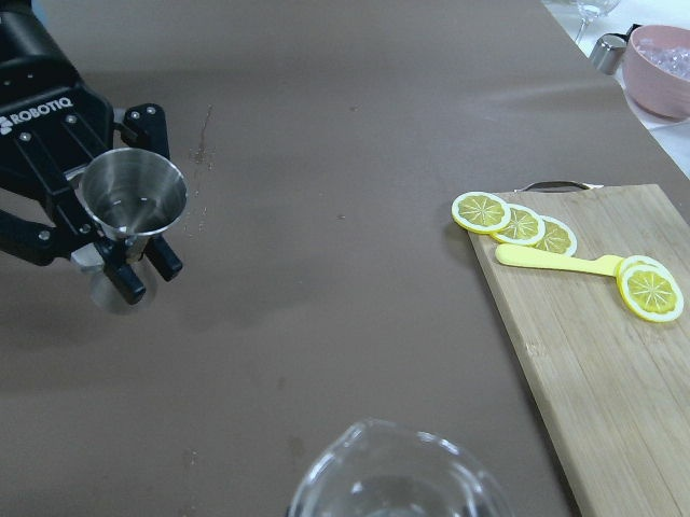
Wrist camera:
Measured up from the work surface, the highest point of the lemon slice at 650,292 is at 32 mm.
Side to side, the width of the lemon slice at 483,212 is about 58 mm.
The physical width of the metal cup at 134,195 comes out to 47 mm.
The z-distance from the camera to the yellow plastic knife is 469 mm.
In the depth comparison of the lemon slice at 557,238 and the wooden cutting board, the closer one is the wooden cutting board.
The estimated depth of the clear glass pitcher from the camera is 362 mm.
